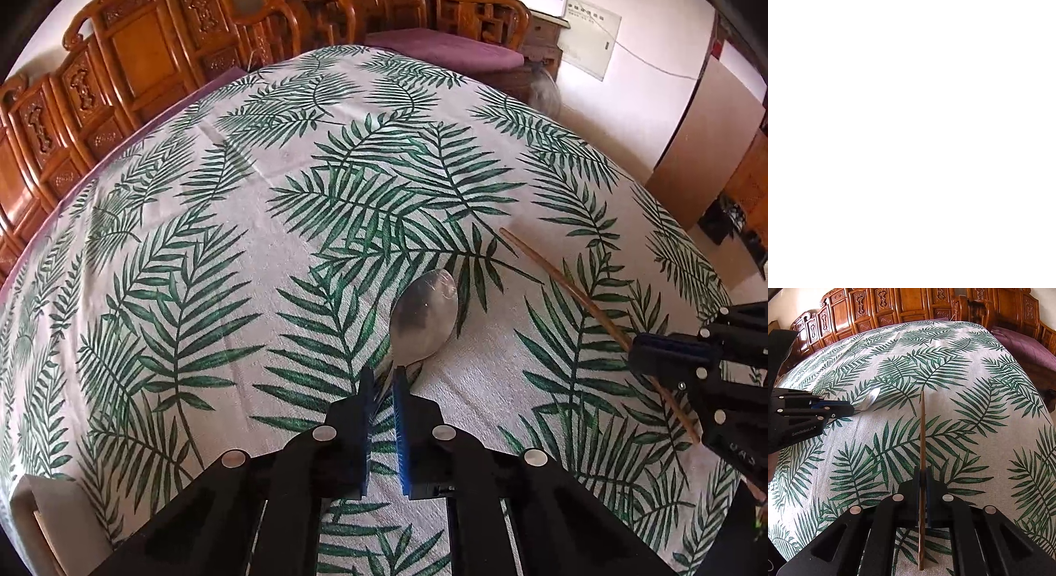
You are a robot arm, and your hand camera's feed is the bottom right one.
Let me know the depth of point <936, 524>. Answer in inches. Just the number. 2.5
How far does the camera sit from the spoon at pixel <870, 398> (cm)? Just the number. 20.0
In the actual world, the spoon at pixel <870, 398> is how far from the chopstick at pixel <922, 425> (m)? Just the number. 0.099
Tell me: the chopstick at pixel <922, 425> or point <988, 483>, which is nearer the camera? point <988, 483>
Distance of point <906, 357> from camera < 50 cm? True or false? True.
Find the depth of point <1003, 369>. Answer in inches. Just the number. 7.9
